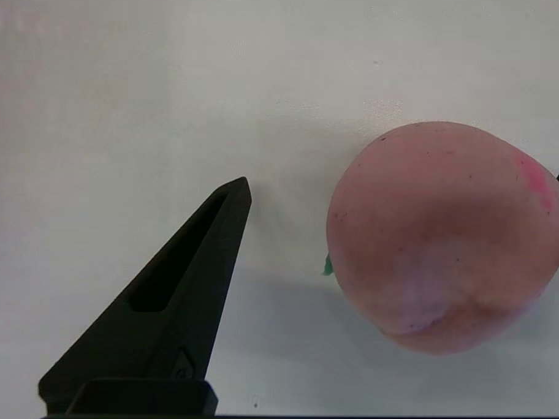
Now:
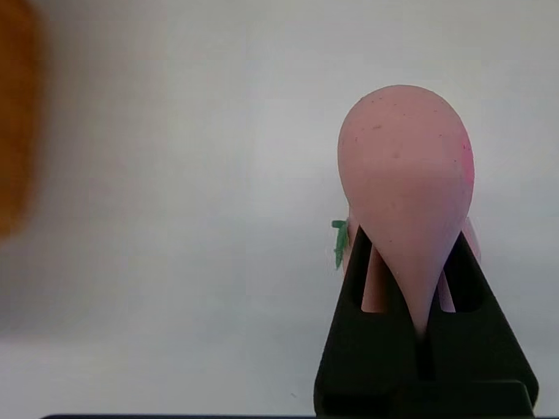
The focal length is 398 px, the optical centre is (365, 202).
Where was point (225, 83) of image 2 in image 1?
out of view
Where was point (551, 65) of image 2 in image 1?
out of view
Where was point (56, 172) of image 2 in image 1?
out of view
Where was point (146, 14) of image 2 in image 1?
out of view
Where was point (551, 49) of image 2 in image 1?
out of view
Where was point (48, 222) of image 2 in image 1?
out of view
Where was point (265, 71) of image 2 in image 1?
out of view
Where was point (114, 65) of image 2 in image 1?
out of view
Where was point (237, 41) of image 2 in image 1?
out of view
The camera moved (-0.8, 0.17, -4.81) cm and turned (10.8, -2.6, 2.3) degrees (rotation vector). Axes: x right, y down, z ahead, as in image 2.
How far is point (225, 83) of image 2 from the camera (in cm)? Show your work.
Same point in image 1: out of view, so can't triangulate
Depth ~ 24.9 cm
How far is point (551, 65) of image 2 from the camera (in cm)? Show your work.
Same point in image 1: out of view, so can't triangulate
Depth ~ 24.4 cm
